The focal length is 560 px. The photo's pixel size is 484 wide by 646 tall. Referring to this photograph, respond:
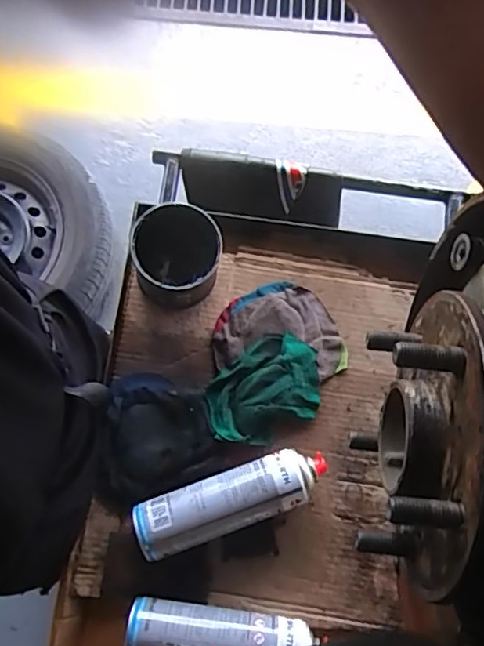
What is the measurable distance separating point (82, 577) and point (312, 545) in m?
0.27

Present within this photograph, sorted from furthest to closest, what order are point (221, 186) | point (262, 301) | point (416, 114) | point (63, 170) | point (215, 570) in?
point (416, 114), point (63, 170), point (221, 186), point (262, 301), point (215, 570)

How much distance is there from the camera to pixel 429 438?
257 mm

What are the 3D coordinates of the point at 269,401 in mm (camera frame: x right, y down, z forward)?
(33, 95, 673)

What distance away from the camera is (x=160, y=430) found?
2.215 ft

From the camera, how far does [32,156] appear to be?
148.5 centimetres

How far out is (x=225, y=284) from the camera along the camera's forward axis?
0.74 metres

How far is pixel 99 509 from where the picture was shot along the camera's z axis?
2.120ft

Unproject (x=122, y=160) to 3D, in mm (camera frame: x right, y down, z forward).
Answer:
(-346, -469, 1675)

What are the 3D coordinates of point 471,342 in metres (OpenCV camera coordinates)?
(0.098, 0.009, 0.237)

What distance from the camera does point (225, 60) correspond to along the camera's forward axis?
1.90 meters

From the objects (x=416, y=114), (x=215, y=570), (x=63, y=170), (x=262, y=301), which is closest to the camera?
(x=215, y=570)

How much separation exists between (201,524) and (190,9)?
1.71m

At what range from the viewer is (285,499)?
610 millimetres

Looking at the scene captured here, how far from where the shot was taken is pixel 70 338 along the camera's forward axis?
1.940 feet

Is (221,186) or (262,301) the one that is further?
(221,186)

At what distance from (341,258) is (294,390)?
0.19 m

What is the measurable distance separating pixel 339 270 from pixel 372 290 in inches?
1.96

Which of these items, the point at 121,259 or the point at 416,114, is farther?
the point at 416,114

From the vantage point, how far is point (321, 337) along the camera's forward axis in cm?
71.3

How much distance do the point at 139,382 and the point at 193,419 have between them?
8.4cm

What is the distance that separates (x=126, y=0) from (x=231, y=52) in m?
0.38

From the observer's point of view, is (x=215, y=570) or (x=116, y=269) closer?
(x=215, y=570)
